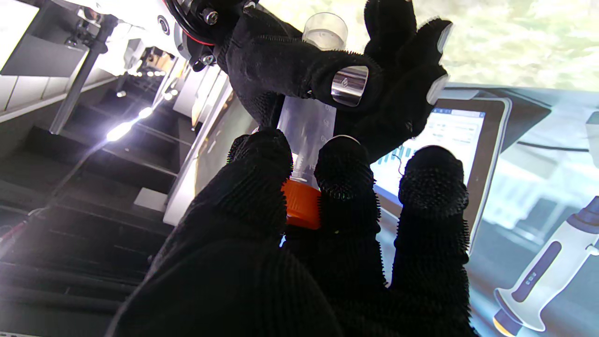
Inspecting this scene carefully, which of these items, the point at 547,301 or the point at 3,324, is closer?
the point at 547,301

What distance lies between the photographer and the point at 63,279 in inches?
97.77

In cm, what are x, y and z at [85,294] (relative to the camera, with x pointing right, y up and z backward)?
(-208.5, -125.0, -249.5)

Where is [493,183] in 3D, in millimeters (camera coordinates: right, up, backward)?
(428, -35, -553)

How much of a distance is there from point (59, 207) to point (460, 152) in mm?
3849

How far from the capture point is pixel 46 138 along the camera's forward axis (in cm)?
346.6

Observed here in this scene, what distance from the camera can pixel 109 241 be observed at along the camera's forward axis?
3.11m

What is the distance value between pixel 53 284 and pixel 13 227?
2.239ft

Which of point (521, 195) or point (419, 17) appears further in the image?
point (521, 195)

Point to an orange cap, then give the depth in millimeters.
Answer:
(301, 203), 119 millimeters

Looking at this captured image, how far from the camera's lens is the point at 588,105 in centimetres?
48.2

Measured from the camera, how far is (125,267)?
3.19 meters

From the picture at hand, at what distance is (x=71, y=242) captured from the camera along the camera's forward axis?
9.618ft

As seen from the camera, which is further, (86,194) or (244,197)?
(86,194)

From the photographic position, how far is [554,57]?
1.151ft

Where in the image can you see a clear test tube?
[306,128]

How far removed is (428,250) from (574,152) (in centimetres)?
59.9

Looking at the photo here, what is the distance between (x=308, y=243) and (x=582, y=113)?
2.208ft

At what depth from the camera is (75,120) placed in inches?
151.52
